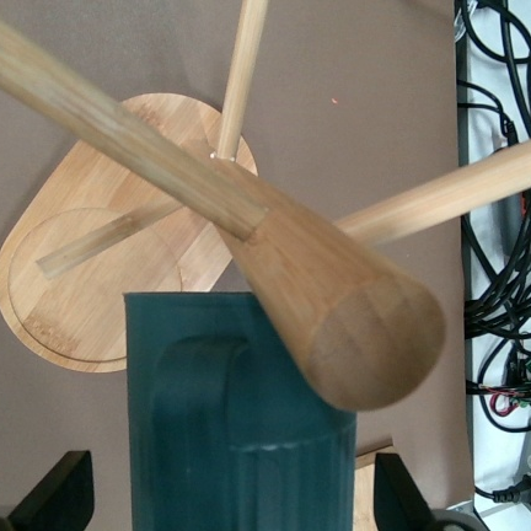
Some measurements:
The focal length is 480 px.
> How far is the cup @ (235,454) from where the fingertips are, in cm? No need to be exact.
6 centimetres
